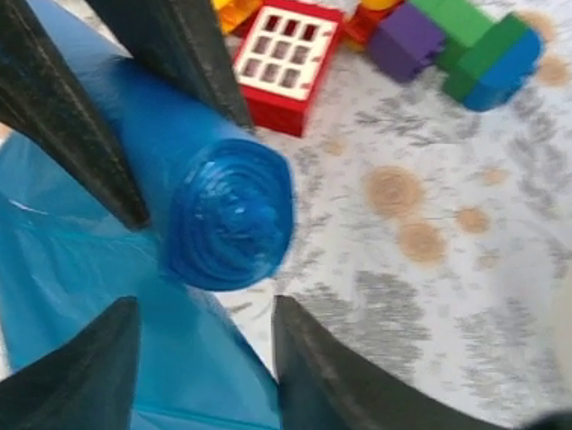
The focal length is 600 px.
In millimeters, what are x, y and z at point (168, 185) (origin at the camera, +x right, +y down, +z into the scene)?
(-19, -5, 93)

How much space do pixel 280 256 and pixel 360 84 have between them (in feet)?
1.21

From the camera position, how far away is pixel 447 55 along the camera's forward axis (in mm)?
444

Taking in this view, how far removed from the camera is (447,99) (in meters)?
0.45

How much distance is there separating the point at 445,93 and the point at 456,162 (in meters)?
0.06

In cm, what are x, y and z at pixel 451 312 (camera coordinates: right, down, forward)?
(10.2, 6.1, 38.2)

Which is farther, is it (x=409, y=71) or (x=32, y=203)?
(x=409, y=71)

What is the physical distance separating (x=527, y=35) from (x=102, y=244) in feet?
1.25

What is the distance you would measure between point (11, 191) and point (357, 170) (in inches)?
11.81

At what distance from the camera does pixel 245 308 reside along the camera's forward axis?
377mm

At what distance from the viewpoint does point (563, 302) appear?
378 mm

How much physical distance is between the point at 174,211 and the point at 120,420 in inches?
1.77

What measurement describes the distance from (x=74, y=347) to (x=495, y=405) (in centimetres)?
31.4

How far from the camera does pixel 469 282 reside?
392mm

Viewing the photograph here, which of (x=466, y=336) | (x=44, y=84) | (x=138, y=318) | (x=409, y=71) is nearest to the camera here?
(x=44, y=84)

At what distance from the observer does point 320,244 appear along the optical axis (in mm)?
399

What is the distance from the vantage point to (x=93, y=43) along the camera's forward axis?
126 mm

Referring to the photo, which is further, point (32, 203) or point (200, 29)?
point (32, 203)

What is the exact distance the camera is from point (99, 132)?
9.5cm

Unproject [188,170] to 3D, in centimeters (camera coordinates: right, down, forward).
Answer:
(-1.5, -0.7, 9.0)

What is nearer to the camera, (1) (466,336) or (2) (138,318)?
(2) (138,318)

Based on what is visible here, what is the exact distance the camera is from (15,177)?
15.3 centimetres

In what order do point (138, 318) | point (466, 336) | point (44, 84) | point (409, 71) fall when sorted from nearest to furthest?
point (44, 84), point (138, 318), point (466, 336), point (409, 71)
